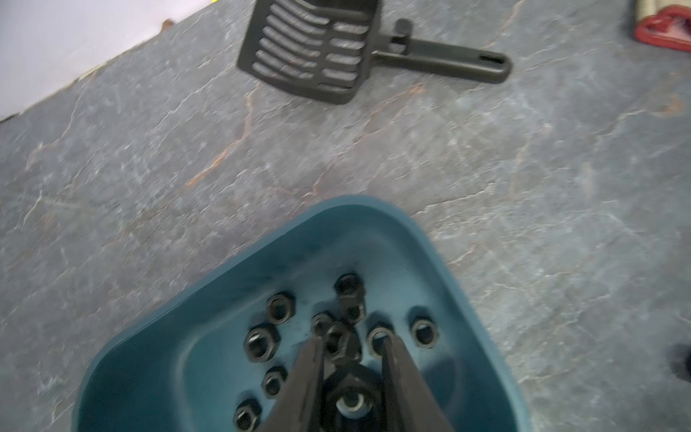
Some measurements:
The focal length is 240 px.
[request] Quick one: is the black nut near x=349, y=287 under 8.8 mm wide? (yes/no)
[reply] No.
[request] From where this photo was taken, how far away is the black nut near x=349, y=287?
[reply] Roughly 7.3 in from the viewpoint.
